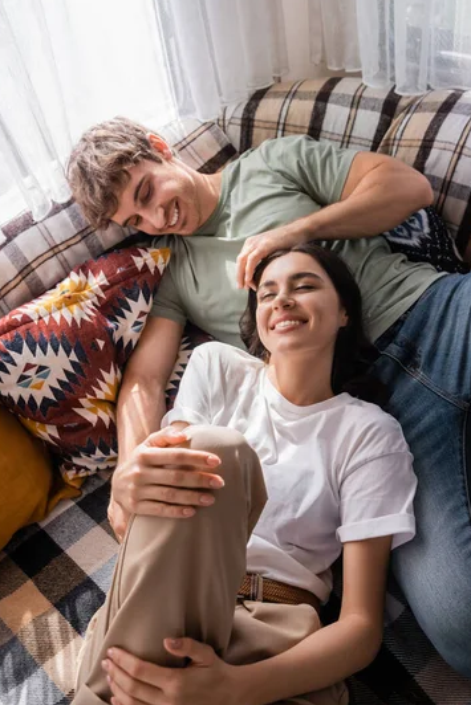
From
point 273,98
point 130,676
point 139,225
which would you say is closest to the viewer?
point 130,676

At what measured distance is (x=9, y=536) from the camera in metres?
1.48

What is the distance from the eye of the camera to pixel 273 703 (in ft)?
3.37

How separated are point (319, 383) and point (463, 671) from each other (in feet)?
1.94

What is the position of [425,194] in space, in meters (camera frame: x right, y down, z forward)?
(0.46, -0.38, 1.58)

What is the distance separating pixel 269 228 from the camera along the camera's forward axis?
1.65m

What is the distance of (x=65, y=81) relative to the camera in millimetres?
1740

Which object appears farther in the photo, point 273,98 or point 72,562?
point 273,98

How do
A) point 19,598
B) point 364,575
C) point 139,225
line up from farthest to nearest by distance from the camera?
point 139,225 → point 19,598 → point 364,575

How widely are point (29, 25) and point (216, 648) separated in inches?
55.4

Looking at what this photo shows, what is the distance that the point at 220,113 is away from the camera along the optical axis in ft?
6.70

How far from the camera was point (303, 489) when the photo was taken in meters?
1.26

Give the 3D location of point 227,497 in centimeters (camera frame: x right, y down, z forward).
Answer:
(-1, 23, 102)

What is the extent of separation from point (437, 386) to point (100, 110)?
124cm

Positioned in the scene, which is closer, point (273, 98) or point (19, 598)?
point (19, 598)

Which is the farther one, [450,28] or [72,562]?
[450,28]

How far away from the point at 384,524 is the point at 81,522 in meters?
0.75

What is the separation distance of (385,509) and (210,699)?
1.44 feet

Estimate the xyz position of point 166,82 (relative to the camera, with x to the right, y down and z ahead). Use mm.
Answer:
(-211, -827, 2009)

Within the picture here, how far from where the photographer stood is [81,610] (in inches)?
53.5

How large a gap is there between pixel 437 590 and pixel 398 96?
1.32m

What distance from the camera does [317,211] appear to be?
1.62 metres

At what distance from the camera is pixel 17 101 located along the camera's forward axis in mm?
1568
